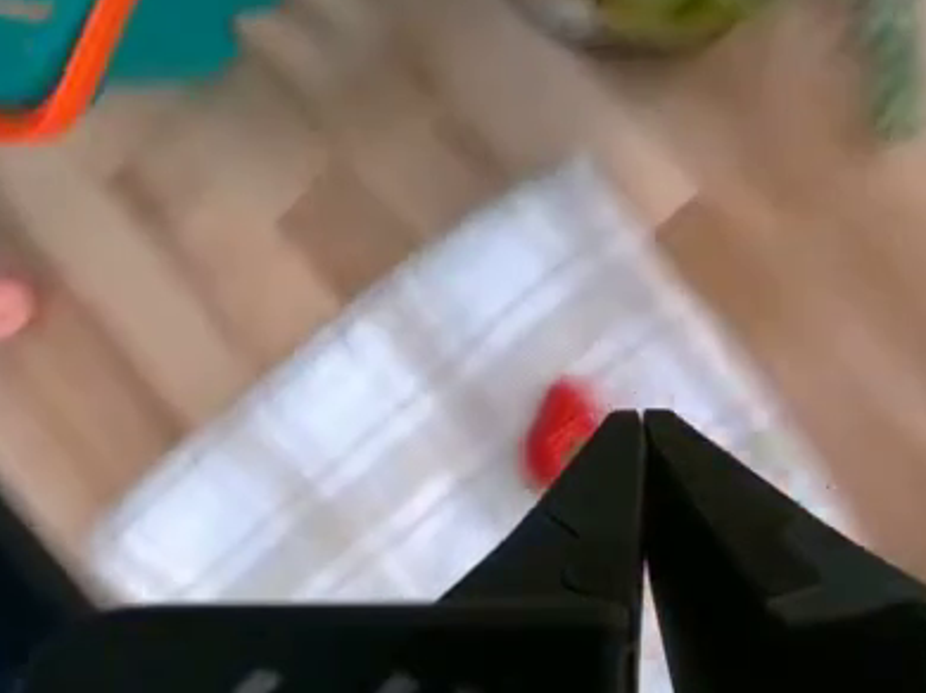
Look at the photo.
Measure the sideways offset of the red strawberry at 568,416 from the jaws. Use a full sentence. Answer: To line the gripper up with the red strawberry at 568,416, it needs to move 1.3 centimetres left.
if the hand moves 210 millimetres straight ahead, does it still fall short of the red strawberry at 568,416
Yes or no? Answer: no
